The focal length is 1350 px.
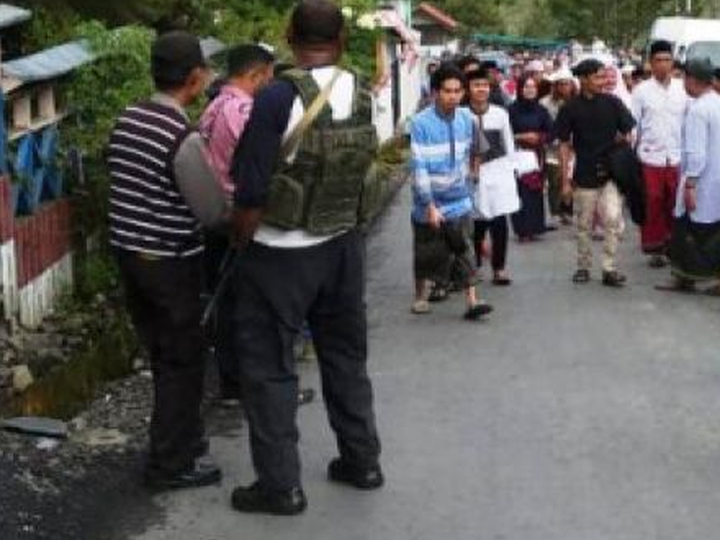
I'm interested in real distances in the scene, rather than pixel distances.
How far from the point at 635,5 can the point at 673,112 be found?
5611cm

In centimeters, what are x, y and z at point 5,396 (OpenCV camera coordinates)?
(-191, 68, 780)

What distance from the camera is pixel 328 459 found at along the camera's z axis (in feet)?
19.1

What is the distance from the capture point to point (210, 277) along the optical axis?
7.07m

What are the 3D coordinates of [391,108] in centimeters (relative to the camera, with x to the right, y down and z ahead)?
(64, -315, 2626)

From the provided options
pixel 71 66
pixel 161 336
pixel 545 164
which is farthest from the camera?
pixel 545 164

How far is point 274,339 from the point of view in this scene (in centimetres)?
511

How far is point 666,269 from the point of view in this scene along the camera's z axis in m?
10.7

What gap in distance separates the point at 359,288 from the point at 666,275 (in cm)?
565

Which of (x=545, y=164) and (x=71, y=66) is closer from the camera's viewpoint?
(x=71, y=66)

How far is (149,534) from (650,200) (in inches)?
269

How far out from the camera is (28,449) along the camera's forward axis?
18.9ft

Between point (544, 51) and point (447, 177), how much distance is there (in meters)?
61.7

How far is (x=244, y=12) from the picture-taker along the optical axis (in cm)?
1796

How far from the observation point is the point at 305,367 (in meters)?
7.60

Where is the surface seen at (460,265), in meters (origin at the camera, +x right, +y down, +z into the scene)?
(0.67, -0.03, 8.94)

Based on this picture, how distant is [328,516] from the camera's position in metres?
5.07

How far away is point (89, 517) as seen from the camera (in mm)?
5154

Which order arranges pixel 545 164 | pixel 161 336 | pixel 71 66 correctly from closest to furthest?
1. pixel 161 336
2. pixel 71 66
3. pixel 545 164

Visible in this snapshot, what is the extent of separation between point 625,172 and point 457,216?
2.12 meters

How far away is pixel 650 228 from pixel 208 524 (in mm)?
6805

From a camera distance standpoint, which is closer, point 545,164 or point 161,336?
point 161,336
